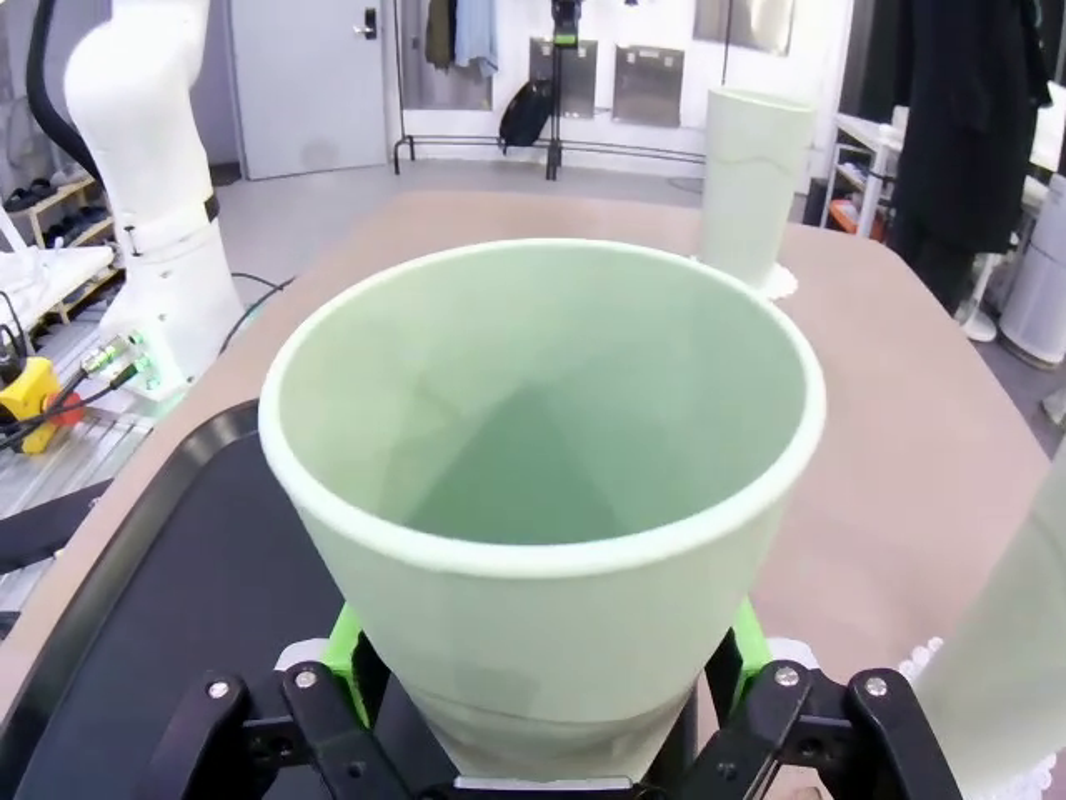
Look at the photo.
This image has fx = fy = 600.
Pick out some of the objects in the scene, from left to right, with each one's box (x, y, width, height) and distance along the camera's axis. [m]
- black tray: [0, 402, 455, 398], 0.241 m
- yellow emergency stop box: [0, 357, 62, 96], 0.472 m
- white door: [232, 0, 154, 178], 3.330 m
- light blue garment: [455, 0, 43, 78], 3.062 m
- black backpack: [498, 80, 55, 73], 3.289 m
- white lace coaster: [690, 255, 108, 47], 0.490 m
- black coat: [893, 0, 158, 253], 1.165 m
- white trash bin: [999, 175, 67, 193], 2.015 m

